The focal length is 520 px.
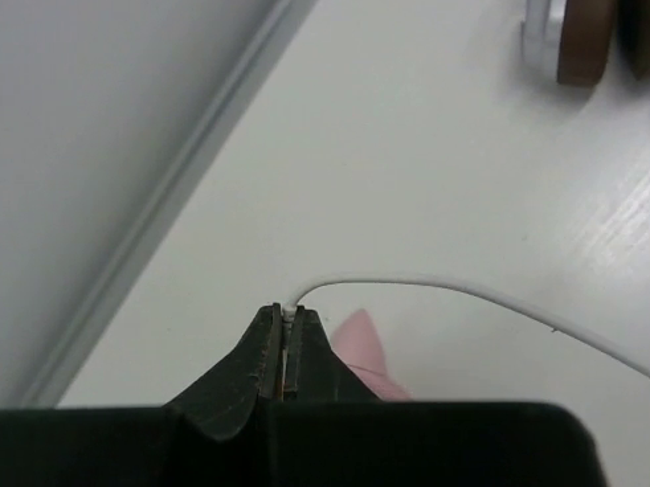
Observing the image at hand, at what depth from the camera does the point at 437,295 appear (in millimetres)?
371

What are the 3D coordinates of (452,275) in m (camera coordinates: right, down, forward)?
(0.090, 0.023, 0.368)

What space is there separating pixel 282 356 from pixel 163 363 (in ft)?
1.307

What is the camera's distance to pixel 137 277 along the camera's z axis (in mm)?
490

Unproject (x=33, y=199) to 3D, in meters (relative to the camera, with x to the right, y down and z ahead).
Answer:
(-0.238, -0.036, 0.417)

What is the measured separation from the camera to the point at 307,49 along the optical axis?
0.429m

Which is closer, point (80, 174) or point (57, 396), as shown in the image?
point (80, 174)

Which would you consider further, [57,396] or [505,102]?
[57,396]

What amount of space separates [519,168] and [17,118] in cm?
35.5

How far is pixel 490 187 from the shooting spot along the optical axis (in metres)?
0.361

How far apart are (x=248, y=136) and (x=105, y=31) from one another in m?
0.134

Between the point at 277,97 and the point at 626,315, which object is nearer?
the point at 626,315

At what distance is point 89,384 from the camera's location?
50.2 centimetres

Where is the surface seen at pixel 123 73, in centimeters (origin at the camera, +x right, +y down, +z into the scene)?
(-15.9, -13.4, 40.6)

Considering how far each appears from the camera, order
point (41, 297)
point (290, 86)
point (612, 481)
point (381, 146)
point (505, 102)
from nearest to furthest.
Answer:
point (612, 481), point (505, 102), point (381, 146), point (290, 86), point (41, 297)

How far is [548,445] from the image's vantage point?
0.033 metres

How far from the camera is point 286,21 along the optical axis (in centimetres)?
44.9

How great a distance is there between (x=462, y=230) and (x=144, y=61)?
28.1 centimetres

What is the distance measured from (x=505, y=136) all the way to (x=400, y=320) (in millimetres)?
148

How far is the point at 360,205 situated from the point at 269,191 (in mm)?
83

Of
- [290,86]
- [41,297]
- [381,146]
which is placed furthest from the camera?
[41,297]

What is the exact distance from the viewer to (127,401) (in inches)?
18.94

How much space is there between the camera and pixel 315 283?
0.408 m
